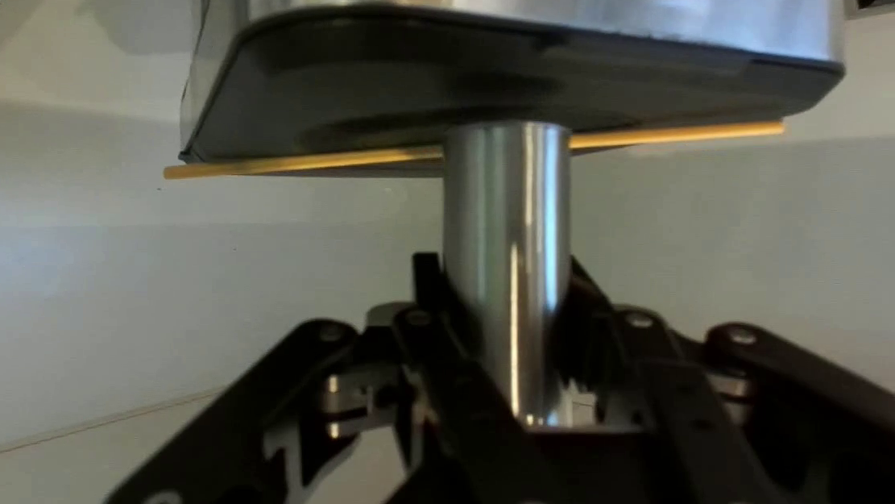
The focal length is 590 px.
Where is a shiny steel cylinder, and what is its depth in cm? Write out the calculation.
Position in the image: (506, 158)
Opposite edges: (447, 274), (568, 274)
Apparent size = 568 - 447 = 121 px
Physical size ≈ 2.9 cm
Depth = focal length * physical size / apparent size = 590 * 2.9 / 121 = 14.1 cm
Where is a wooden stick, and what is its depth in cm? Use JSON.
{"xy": [764, 128], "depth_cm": 16.9}
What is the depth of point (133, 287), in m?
0.491
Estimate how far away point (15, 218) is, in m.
0.429
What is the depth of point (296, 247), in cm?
62.2
